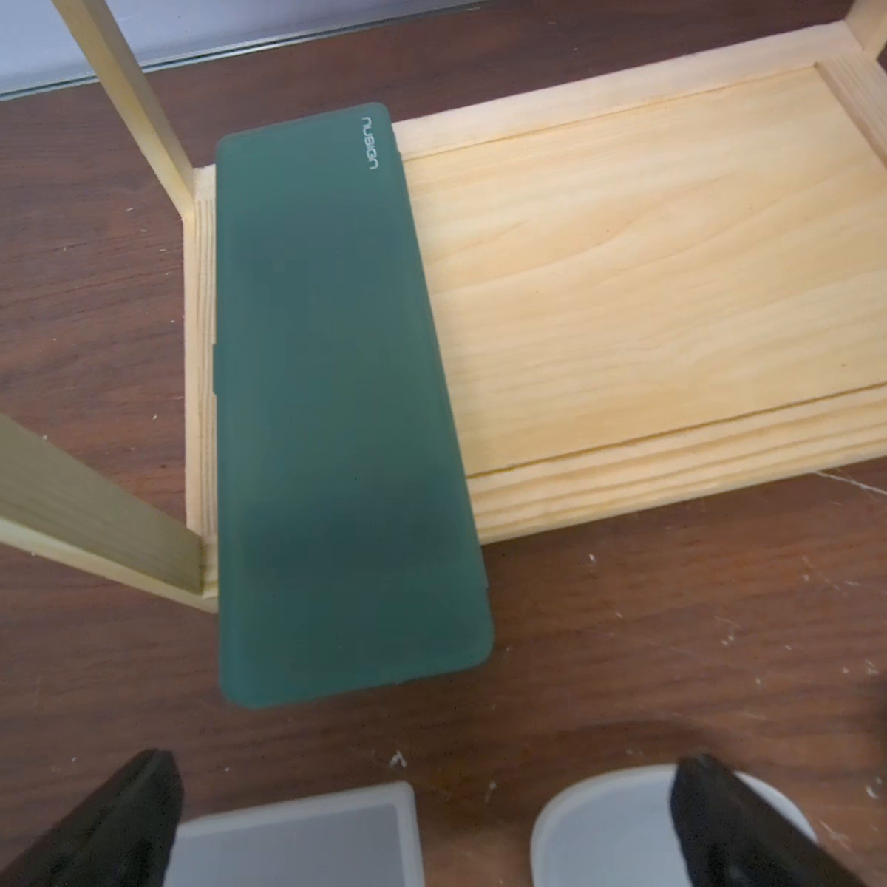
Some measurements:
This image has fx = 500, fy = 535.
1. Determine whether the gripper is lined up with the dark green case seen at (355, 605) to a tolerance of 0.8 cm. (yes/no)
No.
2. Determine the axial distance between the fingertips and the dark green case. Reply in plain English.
Depth-wise, along the approach, the dark green case lies in front of the fingers by 4.0 cm.
